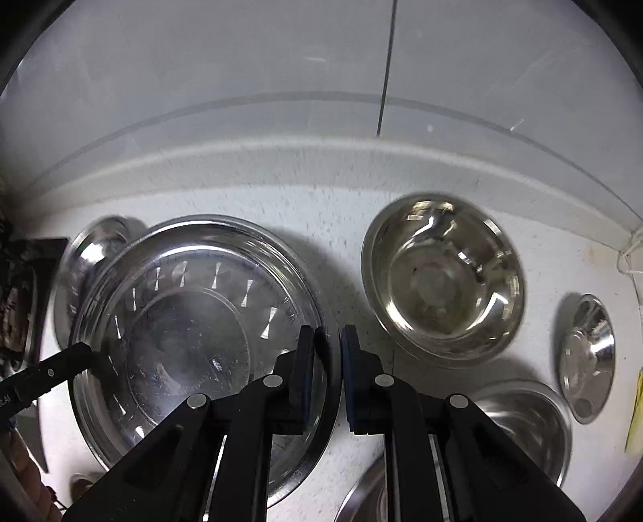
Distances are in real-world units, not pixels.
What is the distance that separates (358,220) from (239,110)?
0.14 meters

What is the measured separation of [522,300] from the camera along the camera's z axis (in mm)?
143

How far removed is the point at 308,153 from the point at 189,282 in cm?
13.9

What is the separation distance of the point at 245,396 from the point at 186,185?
23.8 centimetres

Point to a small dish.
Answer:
(587, 357)

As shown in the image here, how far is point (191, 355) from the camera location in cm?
11.6

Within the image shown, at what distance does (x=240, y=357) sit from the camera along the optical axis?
0.12 m

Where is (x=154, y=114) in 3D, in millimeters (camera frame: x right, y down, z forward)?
(-154, -143, 155)

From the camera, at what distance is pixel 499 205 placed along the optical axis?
8.06 inches

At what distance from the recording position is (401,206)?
6.57 inches

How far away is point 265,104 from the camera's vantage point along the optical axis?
0.16 m

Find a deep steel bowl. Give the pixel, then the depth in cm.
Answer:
(442, 277), 17.5 cm

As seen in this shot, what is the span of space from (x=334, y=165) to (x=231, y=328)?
0.15 meters

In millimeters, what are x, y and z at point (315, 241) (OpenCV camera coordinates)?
(-5, -23, 197)

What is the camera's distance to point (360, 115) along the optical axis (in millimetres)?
163

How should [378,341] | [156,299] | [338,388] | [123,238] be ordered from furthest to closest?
[123,238] > [378,341] > [156,299] > [338,388]

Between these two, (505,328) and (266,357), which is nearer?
(266,357)

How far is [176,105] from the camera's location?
15.2cm

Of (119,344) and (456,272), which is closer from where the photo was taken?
(119,344)
